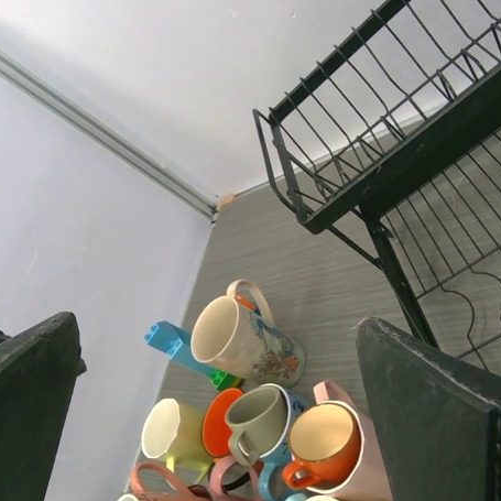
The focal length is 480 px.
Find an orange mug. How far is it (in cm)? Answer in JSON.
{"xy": [324, 439], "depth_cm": 42.2}
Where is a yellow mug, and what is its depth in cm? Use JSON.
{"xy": [172, 432], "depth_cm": 61.9}
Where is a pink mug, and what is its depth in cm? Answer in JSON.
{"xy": [363, 489], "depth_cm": 41.1}
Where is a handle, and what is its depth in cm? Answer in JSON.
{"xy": [260, 296], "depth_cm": 67.8}
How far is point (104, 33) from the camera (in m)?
0.774
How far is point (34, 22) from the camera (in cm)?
78.9
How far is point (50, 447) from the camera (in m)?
0.124
